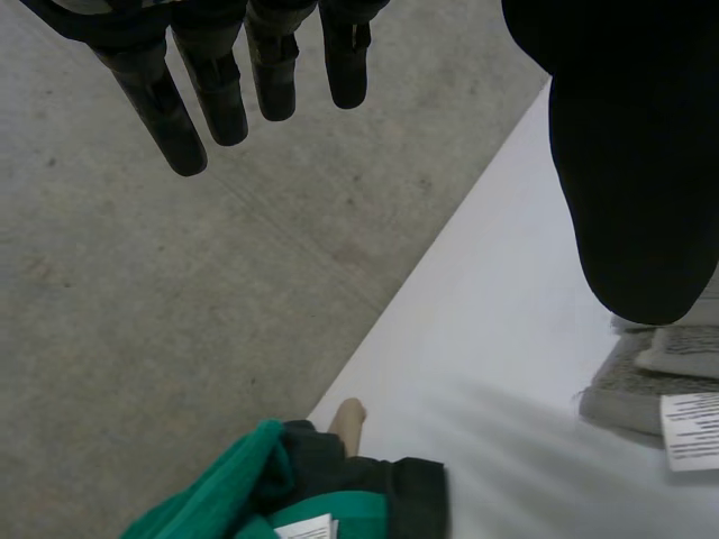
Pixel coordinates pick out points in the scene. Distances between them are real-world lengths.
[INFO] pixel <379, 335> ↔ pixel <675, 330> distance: 43.8 cm.
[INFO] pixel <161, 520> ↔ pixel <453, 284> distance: 39.6 cm.
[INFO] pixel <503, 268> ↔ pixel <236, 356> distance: 39.0 cm.
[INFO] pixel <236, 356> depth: 63.6 cm.
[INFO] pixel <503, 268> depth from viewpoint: 48.4 cm.
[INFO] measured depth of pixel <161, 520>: 34.4 cm.
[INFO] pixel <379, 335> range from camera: 65.8 cm.
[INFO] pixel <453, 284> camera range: 56.4 cm.
